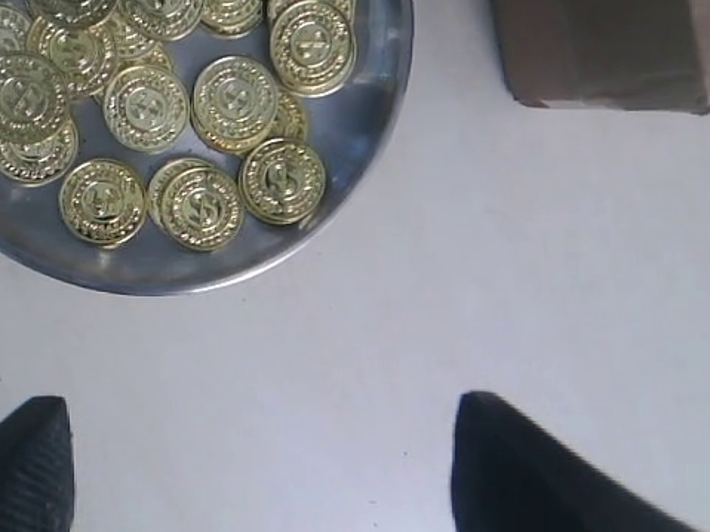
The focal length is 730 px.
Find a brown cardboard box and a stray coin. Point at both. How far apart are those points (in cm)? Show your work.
Brown cardboard box: pixel (612, 8), depth ≈ 24.1 cm
Stray coin: pixel (103, 203), depth ≈ 29.0 cm
Gap in the image plane ≈ 18.7 cm
Depth gap = 29.0 - 24.1 = 4.9 cm
Distance = sqrt(gap in the image plane^2 + depth gap^2) = sqrt(18.7^2 + 4.9^2) = 19.3 cm
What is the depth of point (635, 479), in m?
0.366
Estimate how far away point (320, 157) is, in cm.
30.3
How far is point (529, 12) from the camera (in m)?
0.284
